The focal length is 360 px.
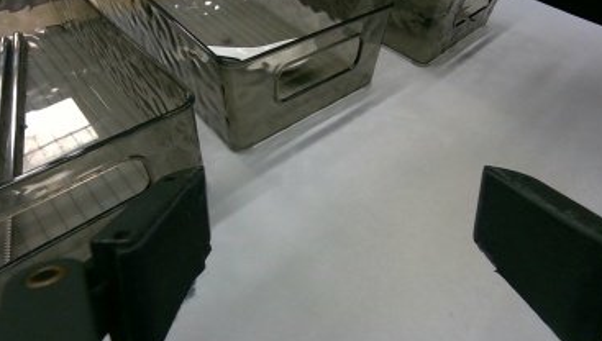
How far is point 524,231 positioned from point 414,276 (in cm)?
14.1

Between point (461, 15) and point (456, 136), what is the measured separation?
5.34 inches

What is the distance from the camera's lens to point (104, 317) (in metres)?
0.064

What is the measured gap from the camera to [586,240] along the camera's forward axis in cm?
6.3

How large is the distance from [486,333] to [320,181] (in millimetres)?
133

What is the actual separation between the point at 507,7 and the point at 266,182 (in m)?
0.427

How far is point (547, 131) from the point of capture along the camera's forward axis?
29.8 cm

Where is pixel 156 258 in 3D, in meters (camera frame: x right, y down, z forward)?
(-0.027, 0.017, 0.069)

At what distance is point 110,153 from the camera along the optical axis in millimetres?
164

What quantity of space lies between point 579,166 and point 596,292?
0.894ft

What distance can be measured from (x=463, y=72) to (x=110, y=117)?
0.320 meters

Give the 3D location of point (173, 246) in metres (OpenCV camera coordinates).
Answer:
(-0.027, 0.016, 0.076)

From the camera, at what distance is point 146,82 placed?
0.748 ft

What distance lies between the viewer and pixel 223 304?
19.3 cm

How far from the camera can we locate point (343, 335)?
186mm

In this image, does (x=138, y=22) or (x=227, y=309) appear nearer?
(x=227, y=309)

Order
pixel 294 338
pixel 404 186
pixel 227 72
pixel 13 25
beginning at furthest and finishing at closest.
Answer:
pixel 13 25, pixel 404 186, pixel 227 72, pixel 294 338

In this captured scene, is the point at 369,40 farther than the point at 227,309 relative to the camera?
Yes

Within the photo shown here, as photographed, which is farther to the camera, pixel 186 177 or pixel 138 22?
pixel 138 22

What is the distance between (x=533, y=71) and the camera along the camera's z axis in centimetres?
35.8

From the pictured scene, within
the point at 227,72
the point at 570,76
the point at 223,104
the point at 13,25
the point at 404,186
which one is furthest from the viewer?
the point at 570,76

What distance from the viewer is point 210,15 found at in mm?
379

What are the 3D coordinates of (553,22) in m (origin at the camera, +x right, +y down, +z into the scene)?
(0.324, -0.191, 0.436)
